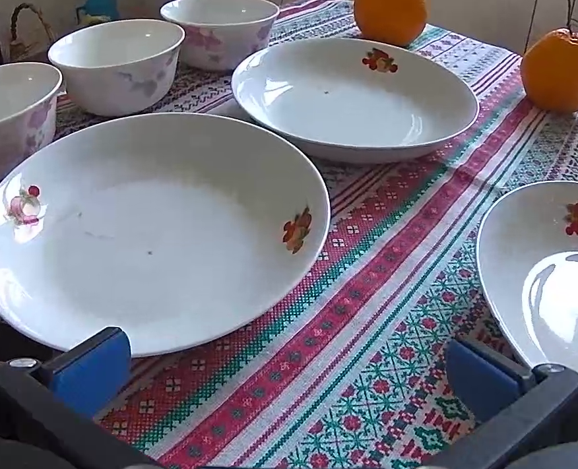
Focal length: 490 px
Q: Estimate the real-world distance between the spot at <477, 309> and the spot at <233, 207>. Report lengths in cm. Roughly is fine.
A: ~14 cm
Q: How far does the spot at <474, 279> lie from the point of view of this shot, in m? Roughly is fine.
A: ~0.25 m
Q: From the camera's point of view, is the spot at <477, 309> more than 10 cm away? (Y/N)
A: Y
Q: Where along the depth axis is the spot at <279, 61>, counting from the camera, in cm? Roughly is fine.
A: ~39 cm
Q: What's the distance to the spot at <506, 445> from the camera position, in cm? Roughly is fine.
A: ~6 cm
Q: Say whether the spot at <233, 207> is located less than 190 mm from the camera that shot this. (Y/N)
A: N
